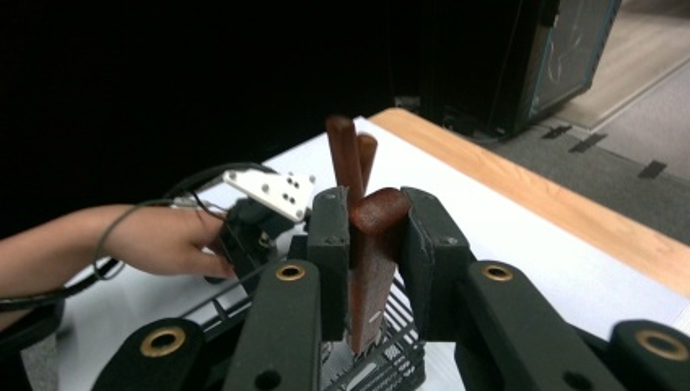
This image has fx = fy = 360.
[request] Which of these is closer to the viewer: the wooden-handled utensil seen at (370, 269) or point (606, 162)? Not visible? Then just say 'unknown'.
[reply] the wooden-handled utensil seen at (370, 269)
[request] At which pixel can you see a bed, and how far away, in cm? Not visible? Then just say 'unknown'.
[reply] unknown
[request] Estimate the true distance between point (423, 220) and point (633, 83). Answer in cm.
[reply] 248.2cm
